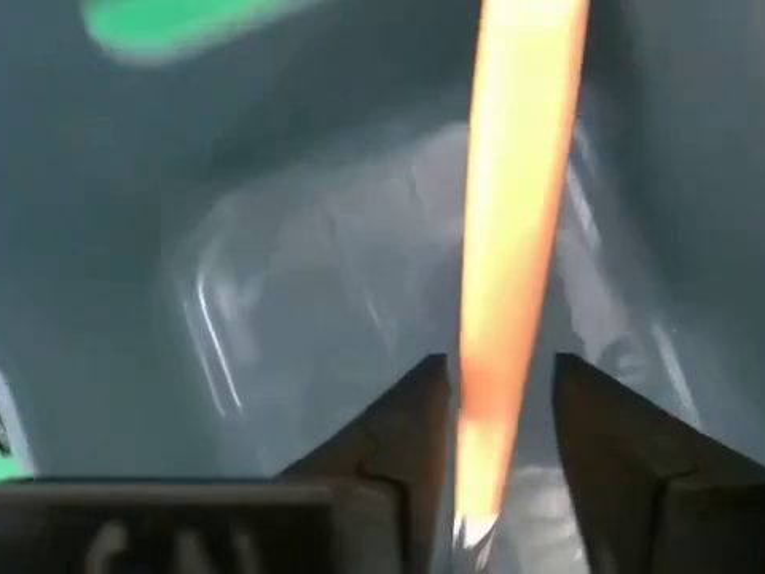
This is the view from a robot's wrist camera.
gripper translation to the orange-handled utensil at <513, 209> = Right by 0.0 in, up by 1.5 in and back by 0.2 in
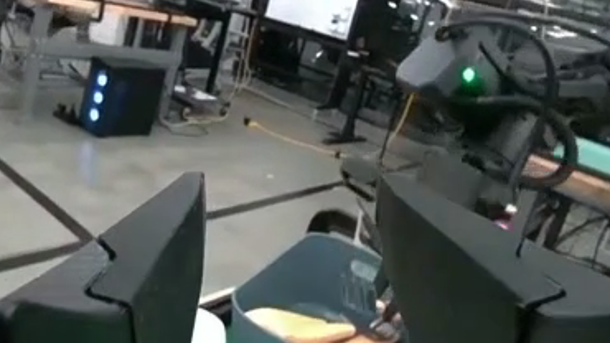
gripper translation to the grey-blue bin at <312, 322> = Right by 1.8 in, down by 10.2 in and forward by 9.8 in
